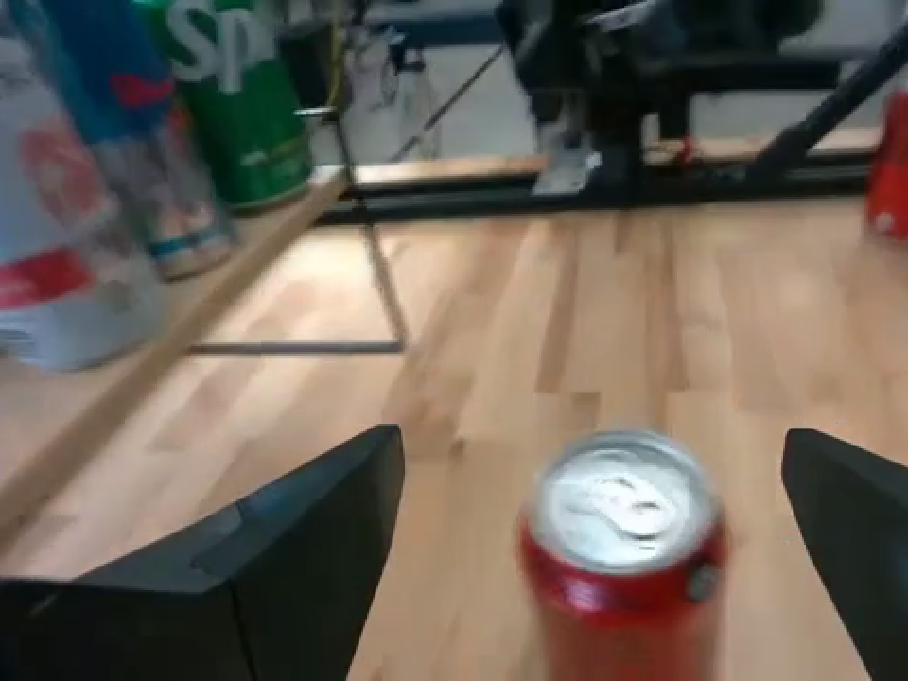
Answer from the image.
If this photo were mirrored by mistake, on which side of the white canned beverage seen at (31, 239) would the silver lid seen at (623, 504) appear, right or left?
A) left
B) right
A)
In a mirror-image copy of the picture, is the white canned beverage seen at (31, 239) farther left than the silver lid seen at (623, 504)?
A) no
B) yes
A)
